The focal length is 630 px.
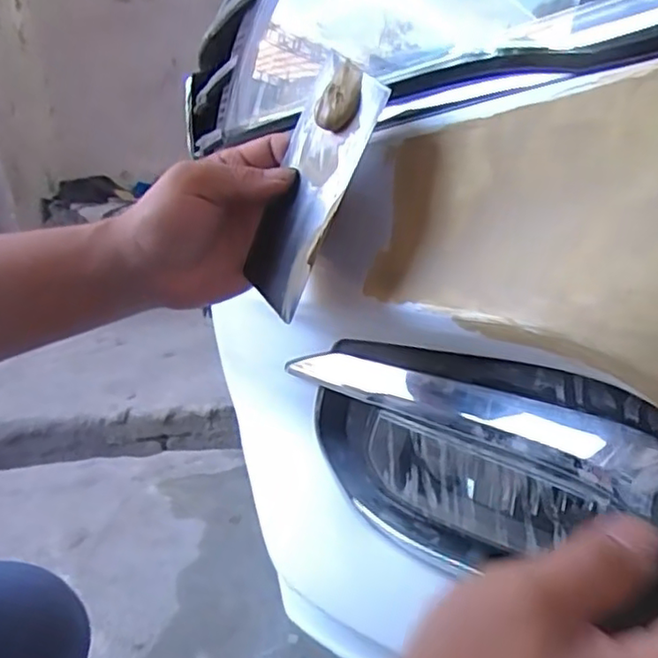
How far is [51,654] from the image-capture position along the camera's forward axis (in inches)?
17.24

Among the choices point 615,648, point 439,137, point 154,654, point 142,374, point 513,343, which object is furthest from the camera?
point 142,374

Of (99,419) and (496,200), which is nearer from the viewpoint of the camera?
(496,200)

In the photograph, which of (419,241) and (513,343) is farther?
(419,241)

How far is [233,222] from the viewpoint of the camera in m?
0.366

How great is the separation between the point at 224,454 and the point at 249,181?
38.49 inches

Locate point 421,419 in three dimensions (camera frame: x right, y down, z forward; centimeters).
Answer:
(5.5, 5.4, 37.7)

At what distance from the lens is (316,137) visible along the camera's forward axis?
1.120ft

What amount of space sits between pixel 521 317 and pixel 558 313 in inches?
0.63

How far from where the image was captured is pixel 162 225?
343mm

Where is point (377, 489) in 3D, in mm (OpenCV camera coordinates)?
(35, 115, 456)

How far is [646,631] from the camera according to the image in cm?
20.0

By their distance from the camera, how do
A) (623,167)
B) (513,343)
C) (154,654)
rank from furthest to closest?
(154,654) → (513,343) → (623,167)

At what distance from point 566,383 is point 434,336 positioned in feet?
0.229

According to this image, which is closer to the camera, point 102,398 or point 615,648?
point 615,648

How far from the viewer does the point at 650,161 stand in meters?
0.239

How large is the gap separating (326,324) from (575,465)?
0.188 meters

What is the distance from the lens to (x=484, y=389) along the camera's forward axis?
0.343m

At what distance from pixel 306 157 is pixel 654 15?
177mm

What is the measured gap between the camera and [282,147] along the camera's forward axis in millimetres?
373

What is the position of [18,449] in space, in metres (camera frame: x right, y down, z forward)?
(-0.751, 0.290, 1.559)

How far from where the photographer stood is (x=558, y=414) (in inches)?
12.15

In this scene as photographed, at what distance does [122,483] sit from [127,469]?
0.054m
